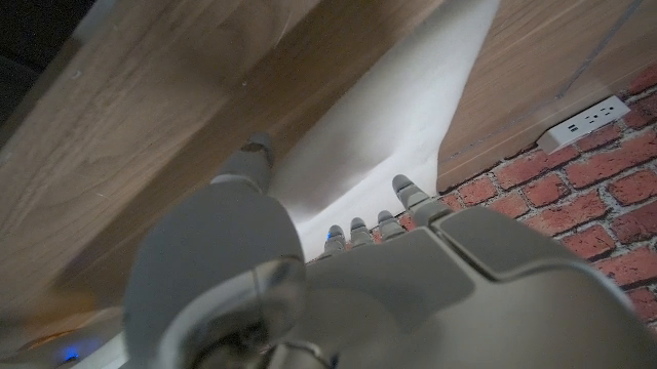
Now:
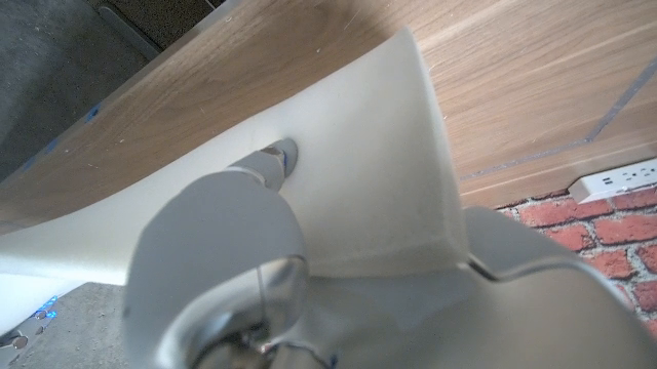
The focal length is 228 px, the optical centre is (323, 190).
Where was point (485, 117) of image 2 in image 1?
[462, 103]
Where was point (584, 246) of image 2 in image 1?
[560, 195]
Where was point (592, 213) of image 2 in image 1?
[562, 160]
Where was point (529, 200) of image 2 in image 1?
[502, 161]
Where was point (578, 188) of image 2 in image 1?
[546, 139]
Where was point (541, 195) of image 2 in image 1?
[513, 153]
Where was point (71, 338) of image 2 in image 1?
out of view
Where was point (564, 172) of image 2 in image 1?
[533, 130]
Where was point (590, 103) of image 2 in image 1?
[566, 62]
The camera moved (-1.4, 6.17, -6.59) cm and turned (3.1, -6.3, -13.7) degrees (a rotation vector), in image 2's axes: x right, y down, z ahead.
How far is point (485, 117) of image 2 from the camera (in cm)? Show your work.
In image 1: (462, 103)
Lens distortion: small, but non-square pixels can throw off triangulation
Depth by eye ≈ 33.9 cm
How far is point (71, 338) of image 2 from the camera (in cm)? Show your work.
In image 1: out of view, so can't triangulate
Depth by eye ≈ 61.9 cm
